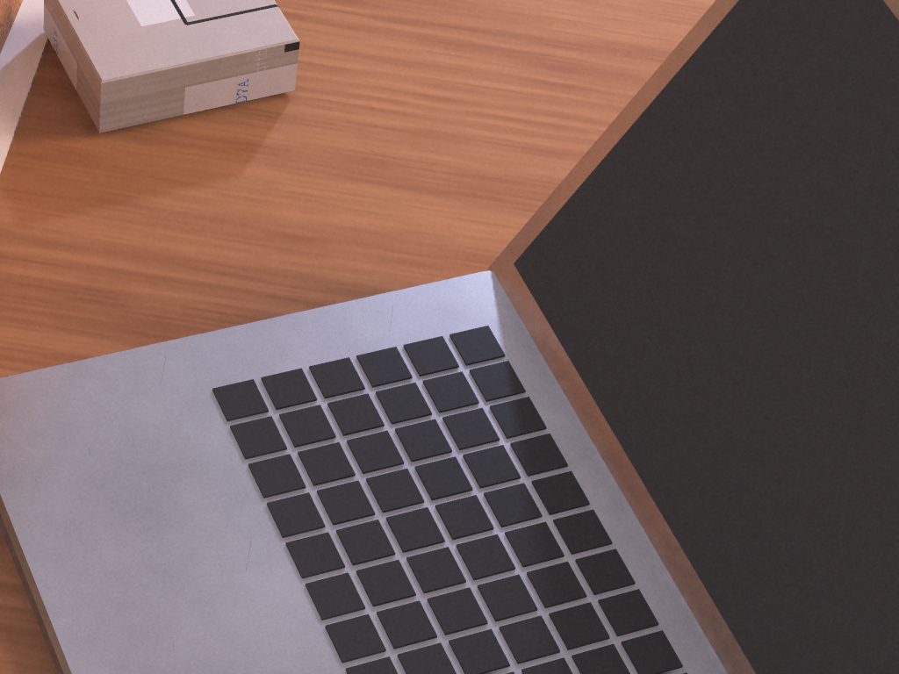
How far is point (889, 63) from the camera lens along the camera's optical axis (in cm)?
95.3

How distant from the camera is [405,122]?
45.08 inches

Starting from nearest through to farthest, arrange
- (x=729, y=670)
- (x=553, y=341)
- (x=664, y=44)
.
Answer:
(x=729, y=670)
(x=553, y=341)
(x=664, y=44)

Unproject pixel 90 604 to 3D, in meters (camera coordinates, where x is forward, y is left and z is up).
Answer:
(0.941, 0.122, -0.091)

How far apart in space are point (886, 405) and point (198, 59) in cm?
33.7

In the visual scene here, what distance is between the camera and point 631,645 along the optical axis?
95.4 centimetres

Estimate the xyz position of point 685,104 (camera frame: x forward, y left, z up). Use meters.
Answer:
(1.017, -0.087, 0.085)

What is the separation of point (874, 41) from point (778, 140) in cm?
5.0

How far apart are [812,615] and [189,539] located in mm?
216

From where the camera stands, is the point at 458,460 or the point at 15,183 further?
the point at 15,183

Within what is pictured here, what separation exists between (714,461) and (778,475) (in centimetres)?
3.0

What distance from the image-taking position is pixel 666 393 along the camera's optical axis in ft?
3.269

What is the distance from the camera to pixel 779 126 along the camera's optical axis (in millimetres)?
983

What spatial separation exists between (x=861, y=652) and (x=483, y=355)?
202mm

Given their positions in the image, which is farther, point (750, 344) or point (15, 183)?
point (15, 183)

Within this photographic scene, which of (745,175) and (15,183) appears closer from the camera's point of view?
(745,175)

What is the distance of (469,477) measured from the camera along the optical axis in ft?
3.279

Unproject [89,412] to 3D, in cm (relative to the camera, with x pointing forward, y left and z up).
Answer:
(100.0, 13.0, -2.7)

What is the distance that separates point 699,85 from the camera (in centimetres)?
101.4

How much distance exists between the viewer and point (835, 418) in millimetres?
940

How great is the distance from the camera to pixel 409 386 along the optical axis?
102.6 cm

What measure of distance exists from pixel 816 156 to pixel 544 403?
141mm

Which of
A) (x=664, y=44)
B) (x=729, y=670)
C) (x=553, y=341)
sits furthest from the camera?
(x=664, y=44)
